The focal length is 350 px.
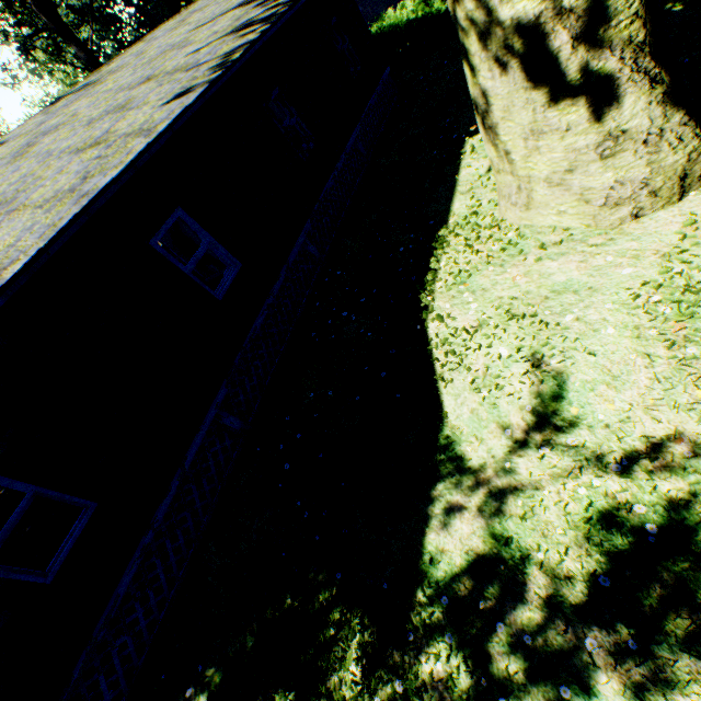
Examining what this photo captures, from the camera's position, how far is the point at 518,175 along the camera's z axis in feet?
16.6

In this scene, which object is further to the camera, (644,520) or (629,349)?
(629,349)

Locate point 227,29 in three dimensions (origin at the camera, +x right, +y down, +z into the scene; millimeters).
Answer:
(-2961, -7724, 8422)

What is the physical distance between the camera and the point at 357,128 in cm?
1166

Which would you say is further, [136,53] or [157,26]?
[157,26]

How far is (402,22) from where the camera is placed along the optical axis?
54.4ft

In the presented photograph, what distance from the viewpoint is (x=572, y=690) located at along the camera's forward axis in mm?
2830

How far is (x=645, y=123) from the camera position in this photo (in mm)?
3814

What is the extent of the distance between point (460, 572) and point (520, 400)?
6.62ft

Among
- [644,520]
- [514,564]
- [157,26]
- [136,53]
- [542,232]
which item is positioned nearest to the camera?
[644,520]

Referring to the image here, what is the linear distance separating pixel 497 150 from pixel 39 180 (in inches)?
279

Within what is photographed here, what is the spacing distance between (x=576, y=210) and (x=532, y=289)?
1220 mm

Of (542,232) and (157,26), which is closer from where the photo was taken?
(542,232)

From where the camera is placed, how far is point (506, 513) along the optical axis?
3.80m

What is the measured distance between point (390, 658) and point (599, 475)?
9.14 ft

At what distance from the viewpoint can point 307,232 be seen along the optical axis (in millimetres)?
9219

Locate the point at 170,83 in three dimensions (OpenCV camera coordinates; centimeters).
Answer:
(-351, -520, 683)

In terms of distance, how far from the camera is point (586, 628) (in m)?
2.98

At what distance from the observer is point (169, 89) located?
21.6 ft

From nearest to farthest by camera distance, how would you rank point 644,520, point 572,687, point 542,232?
point 572,687 → point 644,520 → point 542,232

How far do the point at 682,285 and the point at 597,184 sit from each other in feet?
5.29

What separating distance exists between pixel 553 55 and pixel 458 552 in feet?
18.1

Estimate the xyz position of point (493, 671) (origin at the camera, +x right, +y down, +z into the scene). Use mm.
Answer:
(1289, 2898, 3160)
